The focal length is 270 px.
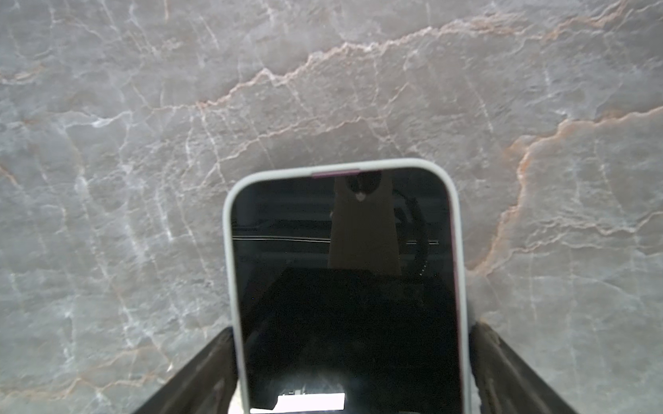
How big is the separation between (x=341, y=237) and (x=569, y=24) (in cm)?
10.4

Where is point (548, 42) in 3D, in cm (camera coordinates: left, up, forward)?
(-7.6, 5.4, 8.4)

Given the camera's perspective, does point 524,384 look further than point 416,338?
No

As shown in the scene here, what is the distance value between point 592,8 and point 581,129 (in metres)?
0.039

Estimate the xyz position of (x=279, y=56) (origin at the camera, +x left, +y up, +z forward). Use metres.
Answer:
(0.018, 0.050, 0.094)

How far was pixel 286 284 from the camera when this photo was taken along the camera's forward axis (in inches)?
3.63

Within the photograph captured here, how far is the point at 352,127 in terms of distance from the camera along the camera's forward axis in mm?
94

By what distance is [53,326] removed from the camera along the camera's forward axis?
0.370 ft

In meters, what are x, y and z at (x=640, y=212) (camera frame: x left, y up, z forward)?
(-0.110, -0.002, 0.086)

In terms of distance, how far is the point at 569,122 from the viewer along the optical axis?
86 mm

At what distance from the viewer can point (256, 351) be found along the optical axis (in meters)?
0.095

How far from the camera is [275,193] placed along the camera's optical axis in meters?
0.088

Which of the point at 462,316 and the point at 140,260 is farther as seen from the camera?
the point at 140,260

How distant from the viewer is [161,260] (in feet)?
0.348

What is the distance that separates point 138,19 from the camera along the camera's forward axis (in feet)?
0.323

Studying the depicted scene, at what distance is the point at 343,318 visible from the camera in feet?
0.299

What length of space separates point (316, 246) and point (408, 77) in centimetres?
6.3

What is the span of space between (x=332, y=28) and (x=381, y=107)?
3.1 centimetres

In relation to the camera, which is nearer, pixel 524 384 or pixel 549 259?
pixel 524 384

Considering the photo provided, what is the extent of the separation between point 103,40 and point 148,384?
0.390 feet

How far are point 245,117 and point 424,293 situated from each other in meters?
0.084
